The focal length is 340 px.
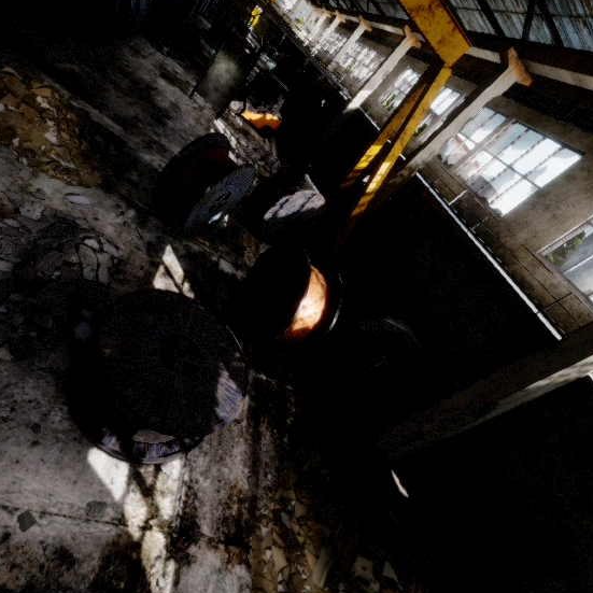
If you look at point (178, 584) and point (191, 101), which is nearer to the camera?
point (178, 584)

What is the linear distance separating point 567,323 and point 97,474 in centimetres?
996

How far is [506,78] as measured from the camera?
9.88 meters

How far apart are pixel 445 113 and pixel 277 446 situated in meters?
17.2

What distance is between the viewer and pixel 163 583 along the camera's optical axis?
351 cm

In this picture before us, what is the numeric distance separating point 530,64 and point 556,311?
6574mm

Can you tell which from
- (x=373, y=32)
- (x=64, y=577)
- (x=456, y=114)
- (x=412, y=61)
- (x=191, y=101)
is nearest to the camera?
(x=64, y=577)

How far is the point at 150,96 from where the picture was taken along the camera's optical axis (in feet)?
35.9

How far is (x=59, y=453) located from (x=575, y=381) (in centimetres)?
740

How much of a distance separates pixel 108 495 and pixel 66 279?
2.82 meters

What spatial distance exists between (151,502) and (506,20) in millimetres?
18069

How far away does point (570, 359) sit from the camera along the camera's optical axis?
17.6 ft

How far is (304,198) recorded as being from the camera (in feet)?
30.2

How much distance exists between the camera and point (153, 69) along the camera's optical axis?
12639 millimetres

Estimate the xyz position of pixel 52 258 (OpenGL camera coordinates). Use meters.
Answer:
(-3.37, 0.52, -4.63)

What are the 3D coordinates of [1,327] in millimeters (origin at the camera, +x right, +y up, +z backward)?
(-3449, -365, -3905)

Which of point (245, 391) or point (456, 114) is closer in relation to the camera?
point (245, 391)

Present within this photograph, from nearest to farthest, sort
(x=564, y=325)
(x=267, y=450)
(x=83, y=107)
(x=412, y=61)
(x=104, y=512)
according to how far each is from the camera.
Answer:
(x=104, y=512)
(x=267, y=450)
(x=83, y=107)
(x=564, y=325)
(x=412, y=61)

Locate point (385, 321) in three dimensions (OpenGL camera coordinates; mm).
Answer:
(1851, -521, -7296)

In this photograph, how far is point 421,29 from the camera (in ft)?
29.4

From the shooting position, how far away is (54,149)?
608 centimetres

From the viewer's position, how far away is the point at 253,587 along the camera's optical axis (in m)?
4.10
